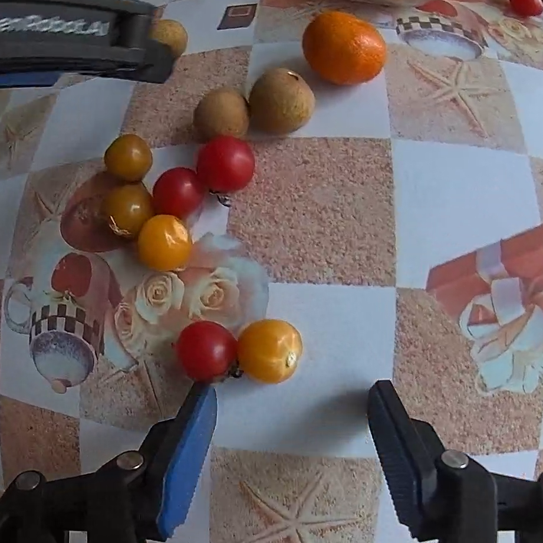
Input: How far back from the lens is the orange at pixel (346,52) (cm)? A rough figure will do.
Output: 12 cm.
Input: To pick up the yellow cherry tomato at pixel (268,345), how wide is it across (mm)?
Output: 21 mm.
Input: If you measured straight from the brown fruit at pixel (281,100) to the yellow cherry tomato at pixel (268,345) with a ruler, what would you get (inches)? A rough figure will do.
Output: 4 in.
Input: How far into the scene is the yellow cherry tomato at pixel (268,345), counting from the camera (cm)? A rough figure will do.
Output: 11 cm.
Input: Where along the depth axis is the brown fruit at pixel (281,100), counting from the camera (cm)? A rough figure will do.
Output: 12 cm.
